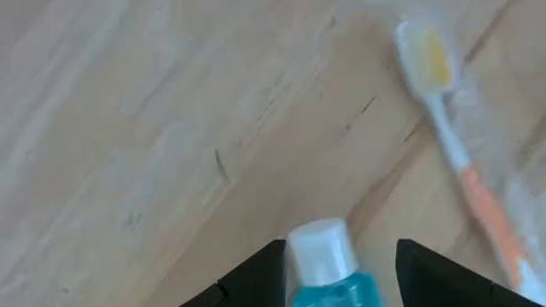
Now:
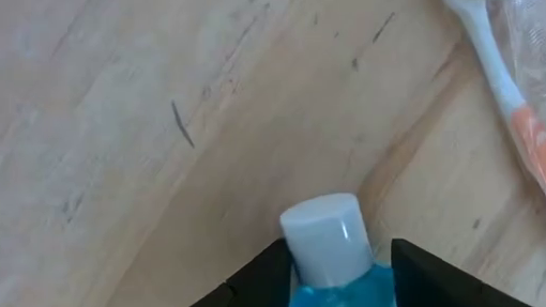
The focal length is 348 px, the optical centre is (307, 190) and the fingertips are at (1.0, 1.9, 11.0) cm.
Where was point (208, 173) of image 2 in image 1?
[237, 201]
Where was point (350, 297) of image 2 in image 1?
[340, 295]
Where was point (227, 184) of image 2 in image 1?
[251, 209]
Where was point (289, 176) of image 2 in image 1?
[297, 205]
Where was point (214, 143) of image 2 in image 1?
[244, 179]
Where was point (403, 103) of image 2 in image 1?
[381, 157]
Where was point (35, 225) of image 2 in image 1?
[106, 232]
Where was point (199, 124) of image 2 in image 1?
[234, 165]
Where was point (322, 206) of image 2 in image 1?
[320, 226]
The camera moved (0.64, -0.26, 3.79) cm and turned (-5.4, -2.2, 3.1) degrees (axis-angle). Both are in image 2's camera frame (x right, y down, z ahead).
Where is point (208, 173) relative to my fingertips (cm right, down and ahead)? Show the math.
Same point in image 1: (237, 201)
Lens distortion: small
Without the rotation = (237, 201) rotated by (5.4, 2.2, -3.1) degrees = (251, 172)
Parallax in x = 251 − 208 = 43 px
Pixels from centre = 251 − 307 = -56 px
Depth = (focal length × move right − pixels from centre × move ahead) ÷ parallax = (348 × 0.64 − (-56) × 3.79) ÷ 43 = (222.72 − (-212.24)) ÷ 43 = 434.96 ÷ 43 = 10.1 cm
Right of the camera = (x − centre x) × depth ÷ focal length = (208 − 307) × 10.1 ÷ 348 = -2.9 cm
Down from the camera = (y − centre y) × depth ÷ focal length = (173 − 190) × 10.1 ÷ 348 = -0.5 cm
From the fingertips = (right, down, depth) − fingertips = (-2.9, -0.5, 10.1) − (1.0, 1.9, 11.0) = (-3.9, -2.4, -0.9) cm
Would closing now pinch that exact spot? no
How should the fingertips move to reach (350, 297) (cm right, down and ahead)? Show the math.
Same point in image 1: (340, 295)
Lens distortion: small
Without the rotation = (340, 295) rotated by (5.4, 2.2, -3.1) degrees = (357, 258)
Parallax in y = 258 − 297 = -39 px
Pixels from centre = 258 − 190 = 68 px
Depth = (focal length × move down − pixels from centre × move ahead) ÷ parallax = (348 × (-0.26) − 68 × 3.79) ÷ (-39) = (-90.48 − 257.72) ÷ (-39) = -348.2 ÷ (-39) = 8.9 cm
Right of the camera = (x − centre x) × depth ÷ focal length = (350 − 307) × 8.9 ÷ 348 = 1.1 cm
Down from the camera = (y − centre y) × depth ÷ focal length = (297 − 190) × 8.9 ÷ 348 = 2.7 cm
From the fingertips = (right, down, depth) − fingertips = (1.1, 2.7, 8.9) − (1.0, 1.9, 11.0) = (0.1, 0.8, -2.1) cm
Would closing now pinch that exact spot? yes
